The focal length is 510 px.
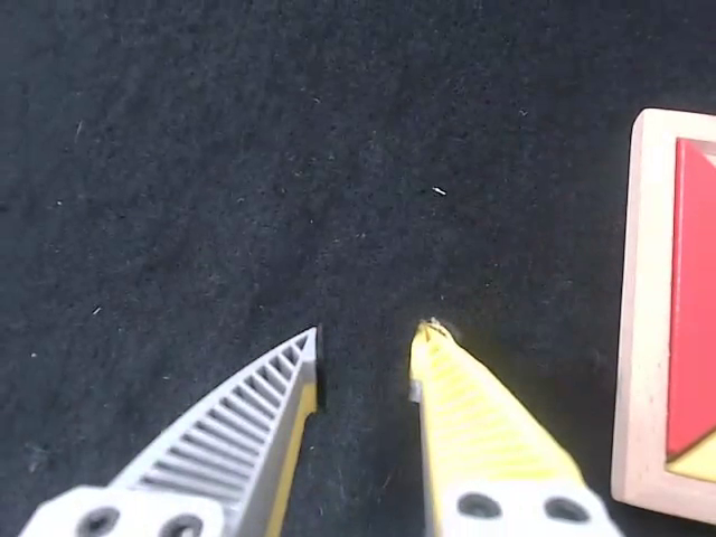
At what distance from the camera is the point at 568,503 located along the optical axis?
7.5 cm

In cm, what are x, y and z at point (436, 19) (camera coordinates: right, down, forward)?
(3.4, -9.0, 18.9)

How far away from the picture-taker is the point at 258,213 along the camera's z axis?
171mm

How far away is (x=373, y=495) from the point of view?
0.141 m

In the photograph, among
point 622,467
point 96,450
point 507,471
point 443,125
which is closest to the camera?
point 507,471

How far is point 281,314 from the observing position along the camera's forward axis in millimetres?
159

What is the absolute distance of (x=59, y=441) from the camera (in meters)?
0.155

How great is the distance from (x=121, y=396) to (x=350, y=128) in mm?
115

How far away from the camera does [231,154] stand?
180mm

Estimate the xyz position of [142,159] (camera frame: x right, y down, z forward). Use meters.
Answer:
(-0.073, -0.037, 0.183)

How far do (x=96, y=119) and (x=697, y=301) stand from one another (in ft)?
0.678

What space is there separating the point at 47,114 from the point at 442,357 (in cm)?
17.3

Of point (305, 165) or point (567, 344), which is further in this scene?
point (305, 165)

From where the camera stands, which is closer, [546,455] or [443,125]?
[546,455]

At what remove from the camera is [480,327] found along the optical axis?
152 mm

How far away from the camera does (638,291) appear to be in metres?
0.145

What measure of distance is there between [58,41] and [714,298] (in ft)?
0.809

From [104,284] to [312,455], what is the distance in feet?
0.290

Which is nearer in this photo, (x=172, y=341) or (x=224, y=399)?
(x=224, y=399)

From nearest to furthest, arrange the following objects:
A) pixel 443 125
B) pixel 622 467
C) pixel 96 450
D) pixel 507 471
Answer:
pixel 507 471 < pixel 622 467 < pixel 96 450 < pixel 443 125

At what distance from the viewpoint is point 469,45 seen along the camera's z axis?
0.184 metres

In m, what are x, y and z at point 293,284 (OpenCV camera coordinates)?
(-0.017, 0.007, 0.162)

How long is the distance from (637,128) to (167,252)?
0.519 ft
